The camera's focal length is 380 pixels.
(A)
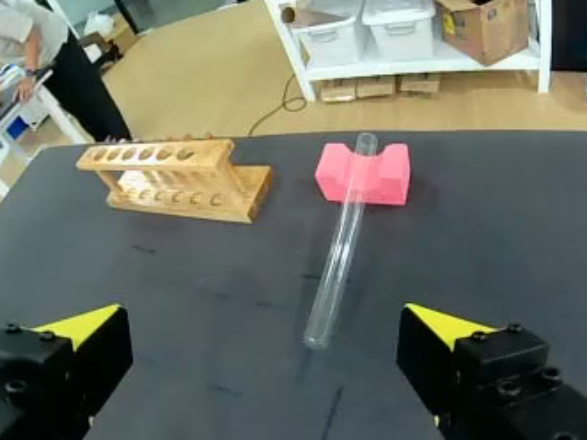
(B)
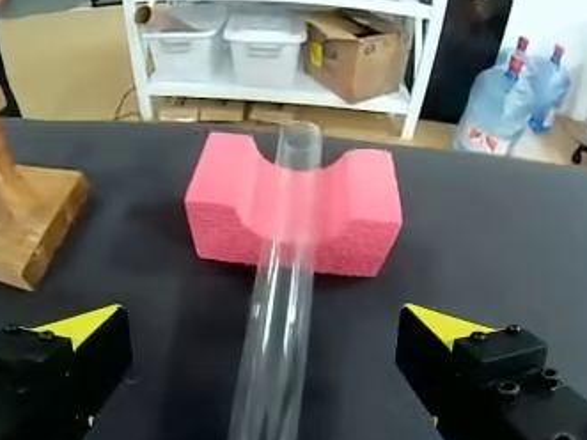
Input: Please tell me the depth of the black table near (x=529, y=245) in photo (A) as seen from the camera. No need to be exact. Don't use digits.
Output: twenty-seven centimetres
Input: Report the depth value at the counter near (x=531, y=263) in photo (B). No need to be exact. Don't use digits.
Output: seventeen centimetres
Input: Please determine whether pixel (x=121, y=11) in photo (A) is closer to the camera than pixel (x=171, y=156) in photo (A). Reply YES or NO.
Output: NO
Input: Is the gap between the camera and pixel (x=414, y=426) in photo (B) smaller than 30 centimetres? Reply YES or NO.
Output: YES
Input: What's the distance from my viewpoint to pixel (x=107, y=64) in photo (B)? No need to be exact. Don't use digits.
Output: one hundred eighty-seven centimetres
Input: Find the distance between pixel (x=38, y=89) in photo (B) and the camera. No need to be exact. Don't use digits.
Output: one hundred sixty-eight centimetres
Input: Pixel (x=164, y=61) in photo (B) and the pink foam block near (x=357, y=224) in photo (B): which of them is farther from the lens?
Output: pixel (x=164, y=61) in photo (B)
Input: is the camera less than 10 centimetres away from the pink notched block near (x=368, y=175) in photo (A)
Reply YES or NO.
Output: NO
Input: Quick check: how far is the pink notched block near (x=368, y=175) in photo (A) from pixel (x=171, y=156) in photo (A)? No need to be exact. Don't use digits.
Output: nineteen centimetres
